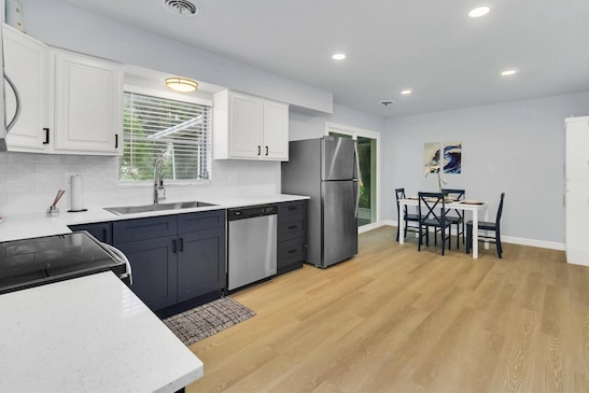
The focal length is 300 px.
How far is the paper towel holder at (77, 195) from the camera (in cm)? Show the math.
Edge pixels: (77, 173), (77, 212)
Physical size ≈ 31.9 cm
Size in the image = 212 - 173 = 39 px
Distance from the camera = focal length × physical size / size in the image = 300 × 31.9 / 39 = 245.4 cm
